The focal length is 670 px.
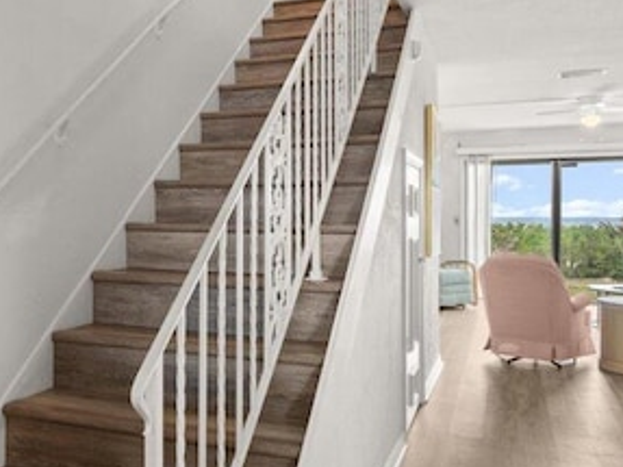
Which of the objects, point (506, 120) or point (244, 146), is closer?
point (244, 146)

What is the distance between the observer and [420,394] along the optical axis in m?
4.35

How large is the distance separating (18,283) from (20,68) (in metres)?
0.72

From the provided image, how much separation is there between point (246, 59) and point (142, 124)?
1241 millimetres

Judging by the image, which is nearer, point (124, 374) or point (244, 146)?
point (124, 374)

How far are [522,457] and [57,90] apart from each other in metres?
2.89

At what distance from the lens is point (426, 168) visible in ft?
13.9

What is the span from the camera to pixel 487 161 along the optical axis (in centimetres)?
967

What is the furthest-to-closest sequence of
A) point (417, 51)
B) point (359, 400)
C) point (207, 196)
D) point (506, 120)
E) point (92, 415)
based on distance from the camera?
point (506, 120), point (417, 51), point (207, 196), point (359, 400), point (92, 415)

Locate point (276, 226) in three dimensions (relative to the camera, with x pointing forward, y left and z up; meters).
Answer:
(2.09, 0.12, 0.02)

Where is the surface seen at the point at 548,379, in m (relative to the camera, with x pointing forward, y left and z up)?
(5.37, -1.76, -1.09)

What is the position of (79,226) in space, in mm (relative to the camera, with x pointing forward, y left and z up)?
(2494, 899, 26)

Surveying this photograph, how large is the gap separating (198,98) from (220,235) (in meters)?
2.00

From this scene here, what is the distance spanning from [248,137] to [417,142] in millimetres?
1094

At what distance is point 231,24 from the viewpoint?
387cm

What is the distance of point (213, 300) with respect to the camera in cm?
248

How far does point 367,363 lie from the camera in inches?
102

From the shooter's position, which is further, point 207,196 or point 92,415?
point 207,196

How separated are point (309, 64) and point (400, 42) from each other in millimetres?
1431

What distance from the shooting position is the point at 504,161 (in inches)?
386

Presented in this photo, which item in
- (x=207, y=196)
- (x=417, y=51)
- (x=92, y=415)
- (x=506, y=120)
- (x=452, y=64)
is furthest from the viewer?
(x=506, y=120)

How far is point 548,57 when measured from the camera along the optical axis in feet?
15.9

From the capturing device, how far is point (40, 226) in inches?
89.1
